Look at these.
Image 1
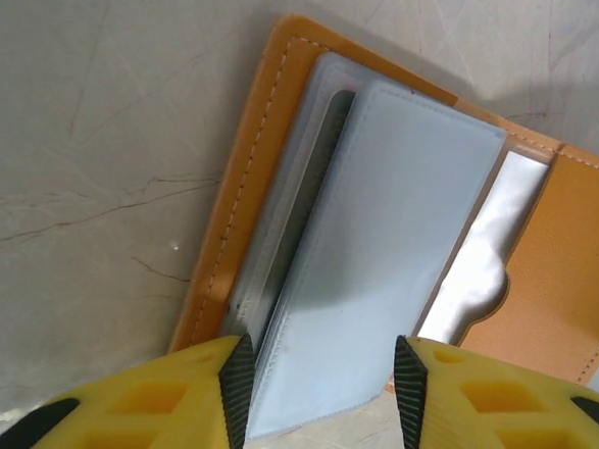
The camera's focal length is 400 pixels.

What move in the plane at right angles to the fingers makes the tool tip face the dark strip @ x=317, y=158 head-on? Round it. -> Shift it 0 centimeters to the left and 4 centimeters up.
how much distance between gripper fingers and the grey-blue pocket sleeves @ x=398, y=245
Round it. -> Estimated at 3 centimeters.
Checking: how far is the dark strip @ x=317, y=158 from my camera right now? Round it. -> I'd estimate 9 centimeters.
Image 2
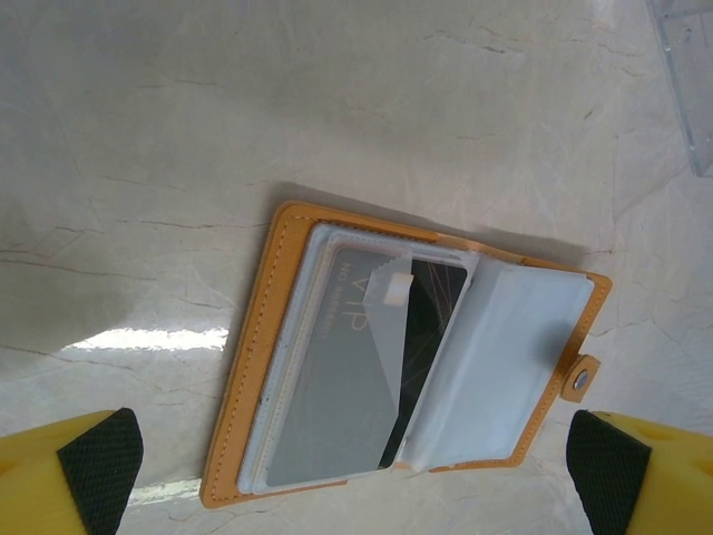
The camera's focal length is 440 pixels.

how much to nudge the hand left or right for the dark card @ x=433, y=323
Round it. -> 3 centimeters to the right, approximately.
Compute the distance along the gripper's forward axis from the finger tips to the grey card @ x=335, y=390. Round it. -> Looks like 4 centimeters.
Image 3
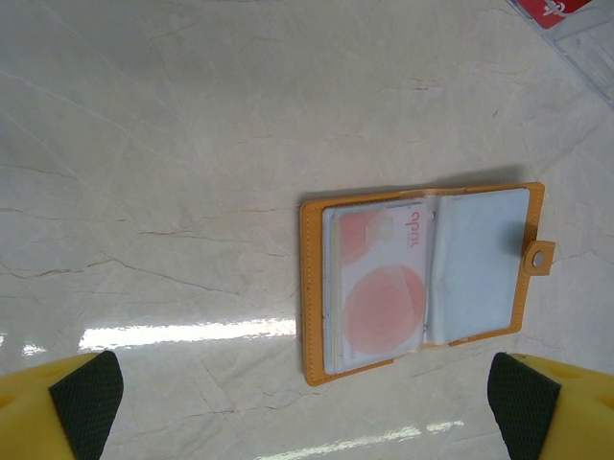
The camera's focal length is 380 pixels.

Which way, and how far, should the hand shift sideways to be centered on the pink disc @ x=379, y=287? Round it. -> 4 centimeters to the right, roughly.
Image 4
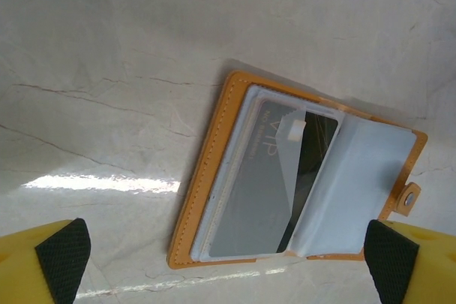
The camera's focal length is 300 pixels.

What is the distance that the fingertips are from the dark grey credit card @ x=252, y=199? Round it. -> roughly 6 centimeters
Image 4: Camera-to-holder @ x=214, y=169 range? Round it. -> Looks like 14 centimeters.
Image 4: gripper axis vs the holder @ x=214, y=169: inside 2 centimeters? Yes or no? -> yes
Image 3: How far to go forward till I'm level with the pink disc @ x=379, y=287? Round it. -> About 10 centimeters along the axis.
